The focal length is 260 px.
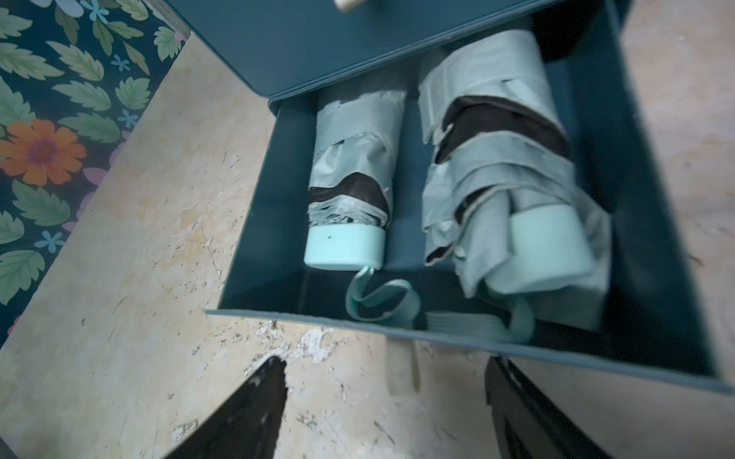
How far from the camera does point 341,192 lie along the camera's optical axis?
15.4cm

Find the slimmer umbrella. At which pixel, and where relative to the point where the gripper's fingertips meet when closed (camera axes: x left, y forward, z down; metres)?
[353, 159], offset (0.015, 0.062, -0.087)

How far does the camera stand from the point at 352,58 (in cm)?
13.6

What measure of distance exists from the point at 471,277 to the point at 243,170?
0.922 feet

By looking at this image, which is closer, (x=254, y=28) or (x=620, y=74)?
(x=620, y=74)

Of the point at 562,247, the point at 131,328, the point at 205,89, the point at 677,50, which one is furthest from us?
the point at 205,89

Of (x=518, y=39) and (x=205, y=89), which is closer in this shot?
(x=518, y=39)

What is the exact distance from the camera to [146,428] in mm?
204

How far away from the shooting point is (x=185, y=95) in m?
0.472

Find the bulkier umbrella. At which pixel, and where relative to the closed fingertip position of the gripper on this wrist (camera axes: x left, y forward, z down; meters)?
[497,159], offset (-0.045, 0.002, -0.073)

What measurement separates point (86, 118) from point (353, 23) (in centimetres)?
65.6

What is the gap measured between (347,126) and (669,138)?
6.87 inches

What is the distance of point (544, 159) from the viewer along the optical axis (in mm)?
98

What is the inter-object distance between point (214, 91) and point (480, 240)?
489mm

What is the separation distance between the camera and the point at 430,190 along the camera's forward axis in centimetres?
12.7

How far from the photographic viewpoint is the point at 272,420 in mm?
88

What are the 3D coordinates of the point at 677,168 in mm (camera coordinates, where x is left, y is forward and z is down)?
(-148, 126, -26)

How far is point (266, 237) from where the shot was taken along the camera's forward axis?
0.161 meters

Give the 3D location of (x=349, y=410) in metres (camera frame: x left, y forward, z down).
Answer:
(0.016, 0.145, 0.099)
